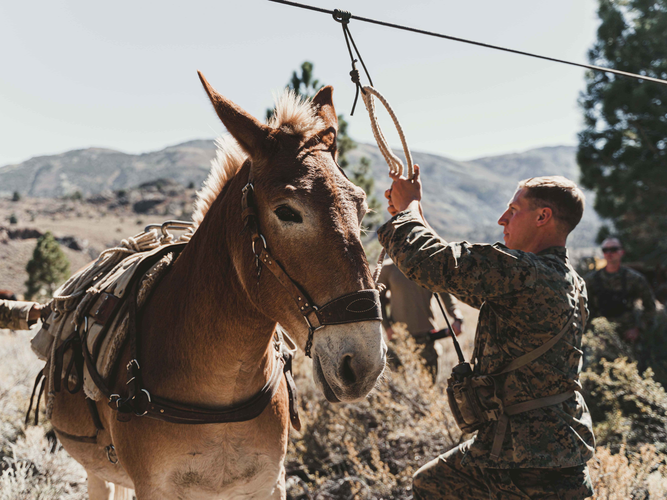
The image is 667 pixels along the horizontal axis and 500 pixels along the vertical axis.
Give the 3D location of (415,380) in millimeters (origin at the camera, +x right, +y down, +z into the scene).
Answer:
(857, 1363, 4669)

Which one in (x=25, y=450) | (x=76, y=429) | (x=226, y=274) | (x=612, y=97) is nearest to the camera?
(x=226, y=274)

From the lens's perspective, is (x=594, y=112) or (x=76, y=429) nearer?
(x=76, y=429)

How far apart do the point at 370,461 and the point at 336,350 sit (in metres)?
3.57

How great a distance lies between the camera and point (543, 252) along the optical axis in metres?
2.33

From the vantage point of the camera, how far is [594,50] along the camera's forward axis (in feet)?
39.9

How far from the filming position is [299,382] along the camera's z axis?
20.1ft

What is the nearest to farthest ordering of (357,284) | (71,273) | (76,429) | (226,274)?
(357,284) < (226,274) < (76,429) < (71,273)

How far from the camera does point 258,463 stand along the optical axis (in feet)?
7.07

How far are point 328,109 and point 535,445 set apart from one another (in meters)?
1.87

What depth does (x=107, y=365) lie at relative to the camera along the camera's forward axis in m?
2.19

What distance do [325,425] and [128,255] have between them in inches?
113

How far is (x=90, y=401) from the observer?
234 centimetres

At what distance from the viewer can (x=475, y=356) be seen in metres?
2.46

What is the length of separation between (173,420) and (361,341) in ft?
3.48

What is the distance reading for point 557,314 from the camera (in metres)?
2.08

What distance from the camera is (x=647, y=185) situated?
1108cm

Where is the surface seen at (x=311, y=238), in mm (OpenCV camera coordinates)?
(-80, -42, 1617)

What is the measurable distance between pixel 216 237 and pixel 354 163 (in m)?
12.4

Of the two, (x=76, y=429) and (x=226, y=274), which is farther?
(x=76, y=429)

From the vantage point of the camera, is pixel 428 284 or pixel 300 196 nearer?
pixel 300 196

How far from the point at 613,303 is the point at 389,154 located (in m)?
6.61

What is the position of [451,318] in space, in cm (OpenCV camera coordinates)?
(161, 92, 608)
